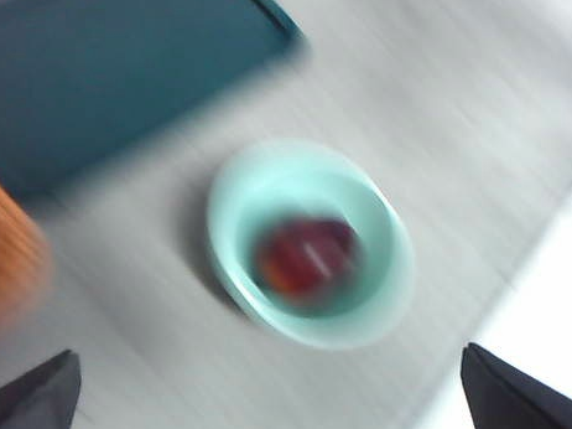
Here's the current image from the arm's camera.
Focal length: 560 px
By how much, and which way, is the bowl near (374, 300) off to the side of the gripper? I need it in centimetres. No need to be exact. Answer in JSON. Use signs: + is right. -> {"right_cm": 6}
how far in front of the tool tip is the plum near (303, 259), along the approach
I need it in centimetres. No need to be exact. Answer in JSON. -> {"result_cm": 20}
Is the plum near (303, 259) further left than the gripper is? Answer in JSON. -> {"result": false}
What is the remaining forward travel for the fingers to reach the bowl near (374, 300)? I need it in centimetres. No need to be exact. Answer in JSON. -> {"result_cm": 20}
